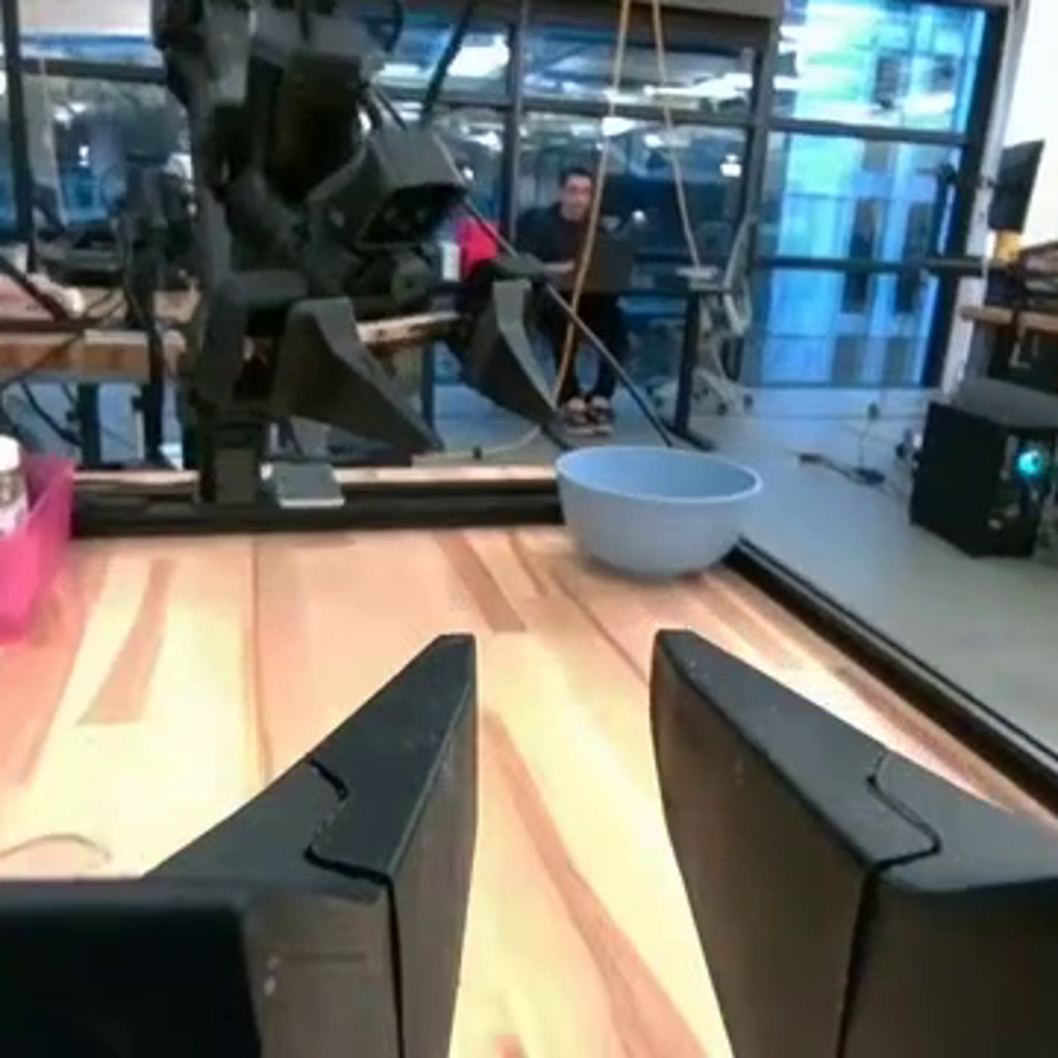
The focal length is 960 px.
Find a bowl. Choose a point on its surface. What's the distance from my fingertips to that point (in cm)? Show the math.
Where the fingertips would meet: pixel (582, 691), depth ≈ 10.9 cm
Bowl: pixel (656, 501), depth ≈ 64.2 cm
Ahead = object depth - fingertip depth = 64.2 - 10.9 = 53.3 cm
Right of the fingertips ≈ 10.1 cm
Down from the fingertips ≈ -3.6 cm
Straight-line distance = sqrt(ahead^2 + right^2 + down^2) = sqrt(53.3^2 + 10.1^2 + (-3.6)^2) = 54.4 cm
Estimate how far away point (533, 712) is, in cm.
49.9
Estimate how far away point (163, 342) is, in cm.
167.0
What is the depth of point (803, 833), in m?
0.073
